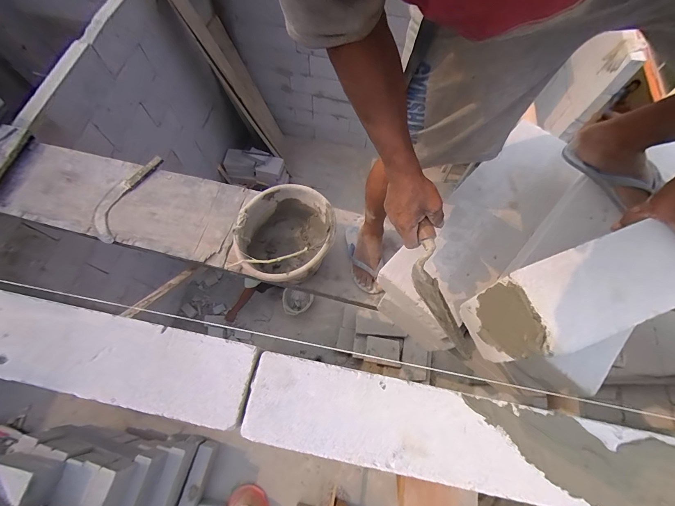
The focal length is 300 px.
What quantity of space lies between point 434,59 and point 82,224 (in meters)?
1.25

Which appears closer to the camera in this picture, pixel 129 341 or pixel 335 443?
pixel 335 443

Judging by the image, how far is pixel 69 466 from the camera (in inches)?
69.71

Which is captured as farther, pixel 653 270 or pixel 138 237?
pixel 138 237

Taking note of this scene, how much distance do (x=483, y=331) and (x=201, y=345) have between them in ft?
1.32

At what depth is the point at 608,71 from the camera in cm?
175.7

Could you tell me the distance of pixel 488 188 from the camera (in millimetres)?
753

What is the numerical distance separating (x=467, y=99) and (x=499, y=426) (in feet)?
1.58

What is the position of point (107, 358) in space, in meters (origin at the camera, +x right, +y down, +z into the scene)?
(-0.288, 0.133, 0.381)

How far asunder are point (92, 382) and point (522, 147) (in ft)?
3.23

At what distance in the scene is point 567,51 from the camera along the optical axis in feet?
1.40

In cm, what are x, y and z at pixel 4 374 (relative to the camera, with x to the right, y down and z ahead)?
(-40.7, 14.9, 37.3)

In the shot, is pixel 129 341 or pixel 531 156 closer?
pixel 129 341

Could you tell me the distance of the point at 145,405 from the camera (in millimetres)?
361

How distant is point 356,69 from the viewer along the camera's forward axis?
373 mm

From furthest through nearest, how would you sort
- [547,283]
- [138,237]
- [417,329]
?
1. [138,237]
2. [417,329]
3. [547,283]

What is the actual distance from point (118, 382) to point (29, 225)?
1.63 m

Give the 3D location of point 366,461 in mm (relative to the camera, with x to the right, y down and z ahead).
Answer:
(33, 236, 346)

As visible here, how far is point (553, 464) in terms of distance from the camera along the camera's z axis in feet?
1.16

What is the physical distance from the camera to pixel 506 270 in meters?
0.67

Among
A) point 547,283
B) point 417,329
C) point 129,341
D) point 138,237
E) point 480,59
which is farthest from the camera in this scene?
point 138,237

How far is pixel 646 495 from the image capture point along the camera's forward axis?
13.48 inches

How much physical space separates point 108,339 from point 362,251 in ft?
2.25
